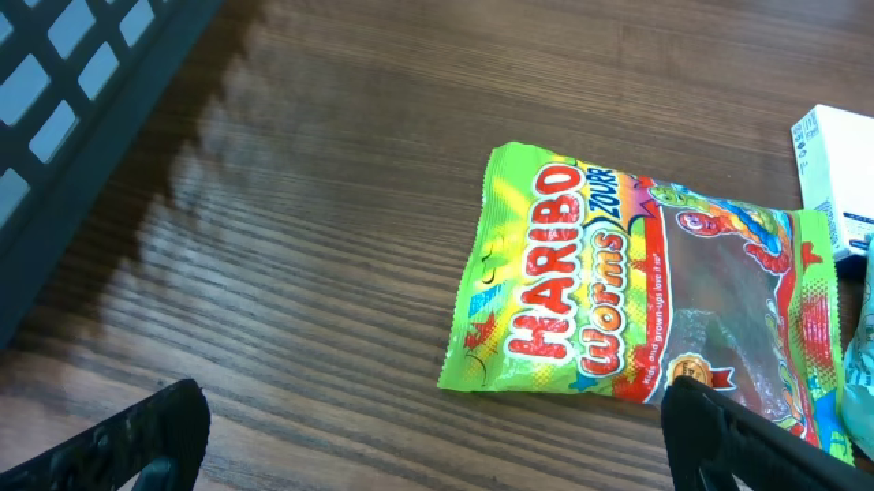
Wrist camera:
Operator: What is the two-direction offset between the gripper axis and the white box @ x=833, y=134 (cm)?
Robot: right: 23 cm / up: 2 cm
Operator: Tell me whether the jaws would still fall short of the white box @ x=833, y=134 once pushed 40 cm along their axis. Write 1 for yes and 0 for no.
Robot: 0
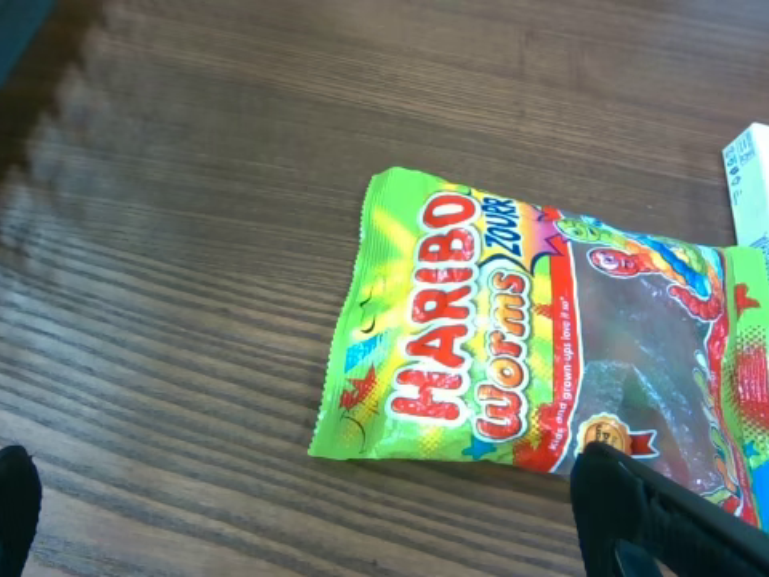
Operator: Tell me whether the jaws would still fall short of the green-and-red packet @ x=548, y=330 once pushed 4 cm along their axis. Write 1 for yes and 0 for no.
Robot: 1
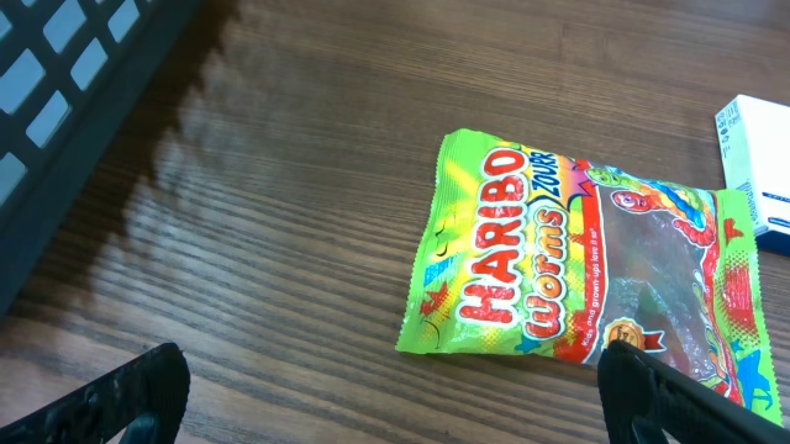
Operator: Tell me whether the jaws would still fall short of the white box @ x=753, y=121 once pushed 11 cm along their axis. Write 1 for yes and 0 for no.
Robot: 1
